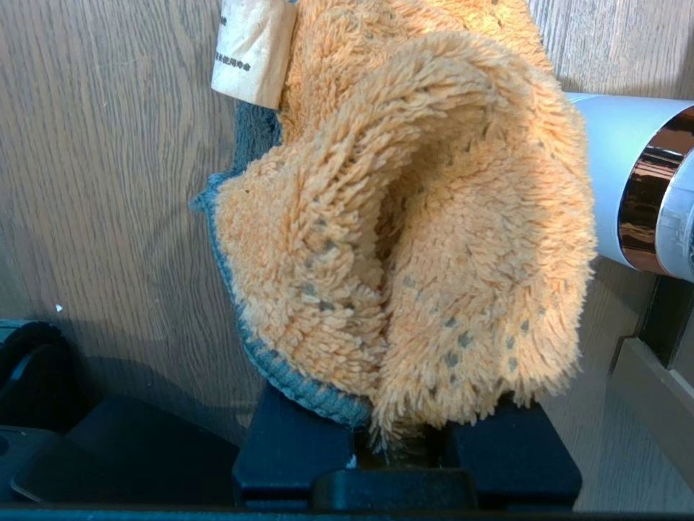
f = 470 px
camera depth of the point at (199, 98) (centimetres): 38.2
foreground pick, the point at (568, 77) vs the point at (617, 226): point at (617, 226)
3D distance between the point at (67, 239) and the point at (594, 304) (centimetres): 52.5
